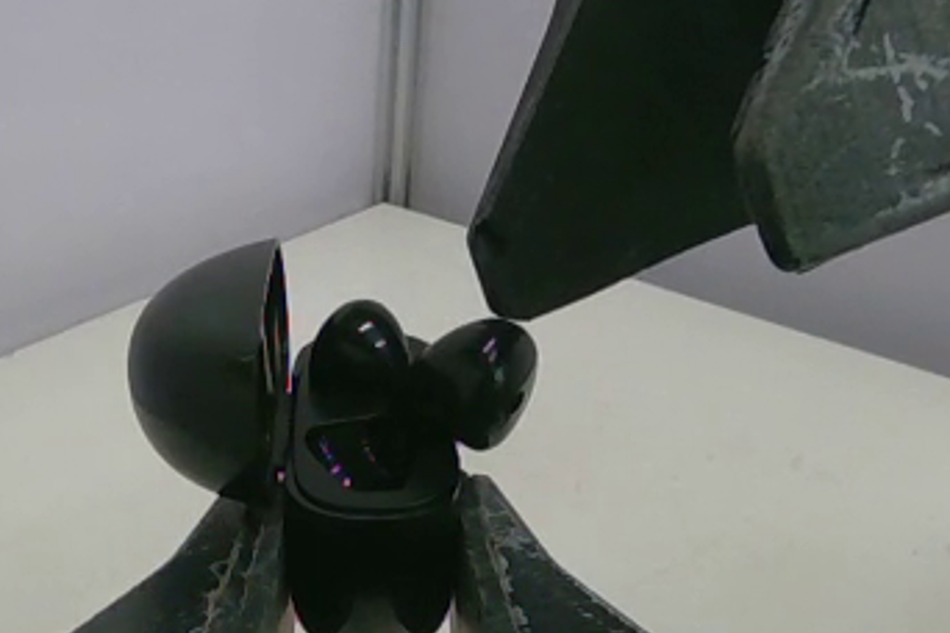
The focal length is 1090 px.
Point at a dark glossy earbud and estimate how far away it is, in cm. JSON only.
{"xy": [476, 373], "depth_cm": 12.6}
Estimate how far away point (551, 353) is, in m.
0.737
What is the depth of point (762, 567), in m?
0.543
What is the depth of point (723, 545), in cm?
55.8
